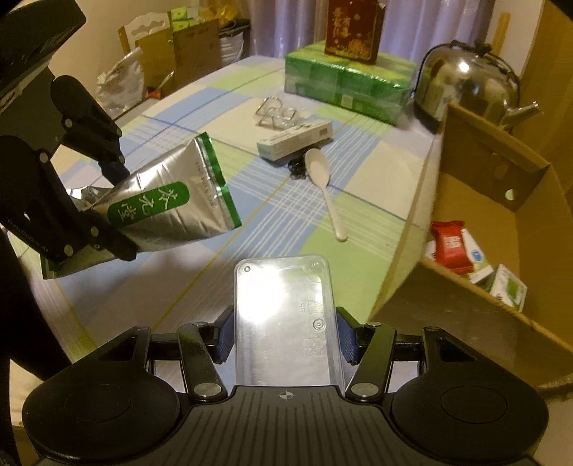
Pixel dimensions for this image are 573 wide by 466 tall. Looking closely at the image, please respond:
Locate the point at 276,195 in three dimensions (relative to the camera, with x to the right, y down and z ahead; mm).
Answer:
(-11, -68, 344)

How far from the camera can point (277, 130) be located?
17.22 inches

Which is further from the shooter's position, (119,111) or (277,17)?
(277,17)

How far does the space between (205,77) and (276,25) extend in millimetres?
1091

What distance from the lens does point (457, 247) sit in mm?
247

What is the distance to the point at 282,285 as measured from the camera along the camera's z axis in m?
0.126

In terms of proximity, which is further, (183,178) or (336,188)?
(336,188)

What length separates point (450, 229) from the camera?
26.2 centimetres

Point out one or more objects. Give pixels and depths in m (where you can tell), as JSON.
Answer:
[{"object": "steel kettle", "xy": [469, 79], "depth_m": 0.356}, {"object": "open cardboard box", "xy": [494, 229], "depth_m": 0.330}, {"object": "clear plastic box", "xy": [282, 308]}, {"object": "dark red box", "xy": [353, 26], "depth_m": 0.383}]

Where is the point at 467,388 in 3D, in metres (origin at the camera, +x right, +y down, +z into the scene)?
(0.046, 0.035, 0.049)

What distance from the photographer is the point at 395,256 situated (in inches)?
11.39

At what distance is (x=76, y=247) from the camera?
4.96 inches

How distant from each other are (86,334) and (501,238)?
576 mm

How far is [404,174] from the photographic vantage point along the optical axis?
0.386m

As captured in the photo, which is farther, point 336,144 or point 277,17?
point 277,17

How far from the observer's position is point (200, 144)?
0.183m

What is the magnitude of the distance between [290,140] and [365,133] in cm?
16.5

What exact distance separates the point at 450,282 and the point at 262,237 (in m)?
0.209
